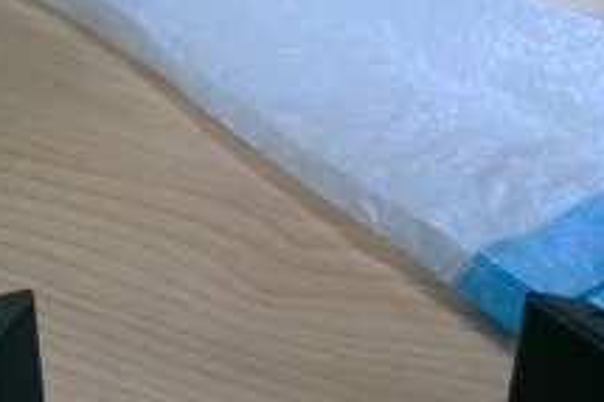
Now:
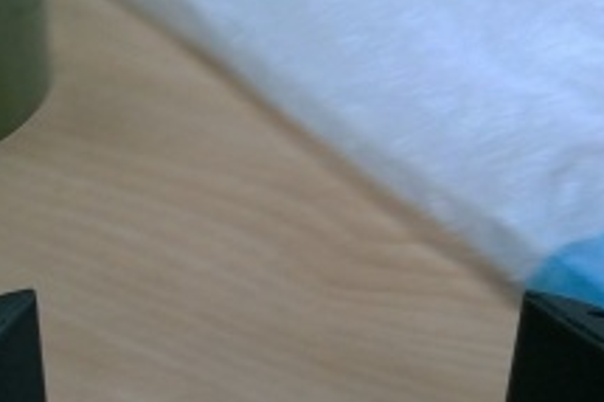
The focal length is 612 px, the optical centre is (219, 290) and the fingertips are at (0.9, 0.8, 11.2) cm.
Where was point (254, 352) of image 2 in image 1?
[187, 363]
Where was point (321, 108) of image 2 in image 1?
[261, 119]
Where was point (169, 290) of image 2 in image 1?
[106, 306]
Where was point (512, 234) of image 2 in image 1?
[442, 235]
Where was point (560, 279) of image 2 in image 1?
[483, 277]
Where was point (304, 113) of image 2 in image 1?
[245, 125]
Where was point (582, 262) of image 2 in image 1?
[509, 260]
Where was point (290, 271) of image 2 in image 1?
[225, 281]
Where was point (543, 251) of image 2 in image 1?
[471, 251]
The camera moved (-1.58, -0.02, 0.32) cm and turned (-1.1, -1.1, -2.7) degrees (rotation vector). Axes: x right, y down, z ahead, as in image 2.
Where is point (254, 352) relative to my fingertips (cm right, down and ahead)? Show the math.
Same point in image 1: (187, 363)
Lens distortion: small
Without the rotation = (187, 363) rotated by (1.1, 1.1, 2.7) degrees = (196, 350)
Shift in x = 196 − 254 = -58 px
Pixels from centre = 196 − 219 = -23 px
Depth = (focal length × move right − pixels from centre × move ahead) ÷ shift = (612 × (-1.58) − (-23) × 0.32) ÷ (-58) = (-966.96 − (-7.36)) ÷ (-58) = -959.6 ÷ (-58) = 16.5 cm
Right of the camera = (x − centre x) × depth ÷ focal length = (254 − 219) × 16.5 ÷ 612 = 0.9 cm
Down from the camera = (y − centre y) × depth ÷ focal length = (352 − 290) × 16.5 ÷ 612 = 1.7 cm
Offset = (right, down, depth) − fingertips = (0.9, 1.7, 16.5) − (0.9, 0.8, 11.2) = (0.0, 0.9, 5.3) cm
Between the fingers? no
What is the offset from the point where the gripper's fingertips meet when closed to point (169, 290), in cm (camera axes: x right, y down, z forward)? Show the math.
Same point in image 1: (106, 306)
Lens distortion: small
Without the rotation = (106, 306) rotated by (1.1, 1.1, 2.7) degrees = (118, 289)
Shift in x = 118 − 169 = -51 px
Pixels from centre = 118 − 219 = -101 px
Depth = (focal length × move right − pixels from centre × move ahead) ÷ shift = (612 × (-1.58) − (-101) × 0.32) ÷ (-51) = (-966.96 − (-32.32)) ÷ (-51) = -934.64 ÷ (-51) = 18.3 cm
Right of the camera = (x − centre x) × depth ÷ focal length = (169 − 219) × 18.3 ÷ 612 = -1.5 cm
Down from the camera = (y − centre y) × depth ÷ focal length = (290 − 290) × 18.3 ÷ 612 = 0.0 cm
Offset = (right, down, depth) − fingertips = (-1.5, 0.0, 18.3) − (0.9, 0.8, 11.2) = (-2.4, -0.8, 7.1) cm
Between the fingers? no
